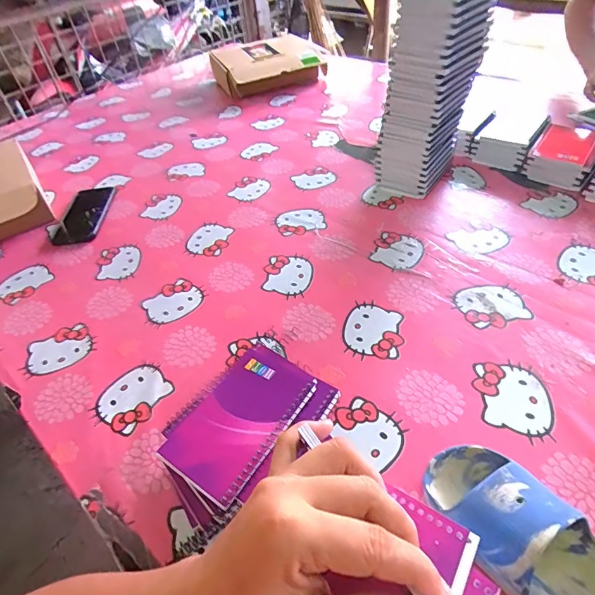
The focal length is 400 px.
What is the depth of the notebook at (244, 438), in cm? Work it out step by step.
Opposite edges: (280, 357), (186, 482)
Physical size across the view: about 14.4 cm
Size in pixels = sqrt((280 - 186)^2 + (482 - 357)^2) = 156 px
Depth = focal length * physical size / size in pixels = 400 * 14.4 / 156 = 36.9 cm
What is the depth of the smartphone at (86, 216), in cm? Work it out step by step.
Opposite edges: (105, 187), (66, 245)
Physical size across the view: about 12.9 cm
Size in pixels = sqrt((105 - 66)^2 + (245 - 187)^2) = 70 px
Depth = focal length * physical size / size in pixels = 400 * 12.9 / 70 = 73.7 cm
